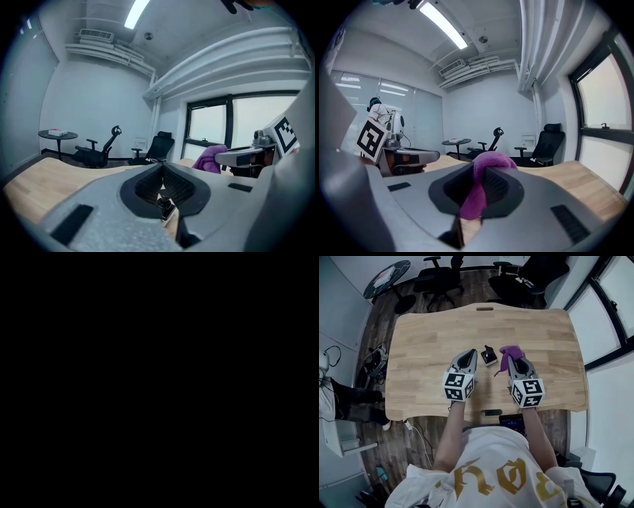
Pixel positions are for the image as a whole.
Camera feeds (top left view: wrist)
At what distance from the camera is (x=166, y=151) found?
1399 millimetres

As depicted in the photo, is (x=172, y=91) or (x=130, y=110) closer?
(x=172, y=91)

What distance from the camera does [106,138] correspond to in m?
1.63

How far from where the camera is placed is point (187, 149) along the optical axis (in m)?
1.56

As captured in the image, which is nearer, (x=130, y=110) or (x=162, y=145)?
(x=162, y=145)

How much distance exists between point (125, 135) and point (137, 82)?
160.9cm

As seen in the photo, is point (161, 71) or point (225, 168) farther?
point (161, 71)

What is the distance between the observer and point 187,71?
1.00 meters

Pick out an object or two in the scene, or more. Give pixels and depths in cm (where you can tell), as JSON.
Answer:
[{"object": "dispenser", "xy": [166, 207]}, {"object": "cloth", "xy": [212, 159], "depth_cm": 14.5}]

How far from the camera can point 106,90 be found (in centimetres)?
156.4

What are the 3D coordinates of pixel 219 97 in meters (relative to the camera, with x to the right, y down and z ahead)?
(1.082, -0.531, 1.094)

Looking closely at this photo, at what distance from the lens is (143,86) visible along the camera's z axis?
2.14 metres

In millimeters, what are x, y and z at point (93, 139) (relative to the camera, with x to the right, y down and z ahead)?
(-1610, 318, 1429)

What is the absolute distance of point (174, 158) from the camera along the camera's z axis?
4.855 feet

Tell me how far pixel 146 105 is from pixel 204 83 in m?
1.65

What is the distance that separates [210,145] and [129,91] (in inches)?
92.05

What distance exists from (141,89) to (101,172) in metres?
2.25

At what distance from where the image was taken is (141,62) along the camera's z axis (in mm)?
1571
